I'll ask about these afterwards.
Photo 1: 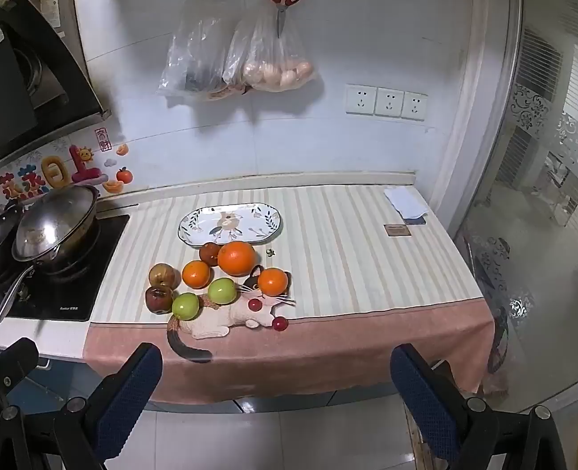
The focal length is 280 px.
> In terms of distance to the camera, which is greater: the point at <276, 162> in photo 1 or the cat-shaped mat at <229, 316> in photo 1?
The point at <276, 162> in photo 1 lies farther out.
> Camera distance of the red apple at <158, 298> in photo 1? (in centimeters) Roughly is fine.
About 51 centimetres from the camera.
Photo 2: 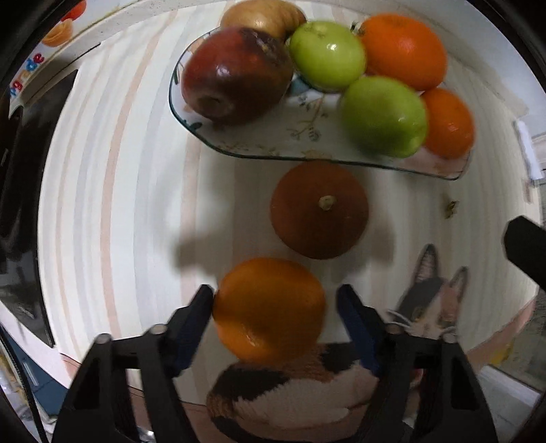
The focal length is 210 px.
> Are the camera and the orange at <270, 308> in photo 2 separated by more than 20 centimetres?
No.
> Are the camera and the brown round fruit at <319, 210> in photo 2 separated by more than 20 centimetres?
No.
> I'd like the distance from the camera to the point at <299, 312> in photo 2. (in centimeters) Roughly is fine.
It's 9 centimetres away.
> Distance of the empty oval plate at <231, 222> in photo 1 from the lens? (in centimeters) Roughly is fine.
Depth: 75 centimetres.
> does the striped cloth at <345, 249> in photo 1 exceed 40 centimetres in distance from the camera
Yes.
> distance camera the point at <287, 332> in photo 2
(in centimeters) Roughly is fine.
9 centimetres, roughly.
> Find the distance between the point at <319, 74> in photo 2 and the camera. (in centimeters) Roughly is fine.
About 10 centimetres.
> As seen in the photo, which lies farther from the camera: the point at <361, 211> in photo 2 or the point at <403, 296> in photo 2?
That would be the point at <403, 296> in photo 2.
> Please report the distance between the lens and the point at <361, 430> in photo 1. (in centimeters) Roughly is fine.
The point at <361, 430> in photo 1 sits about 95 centimetres away.
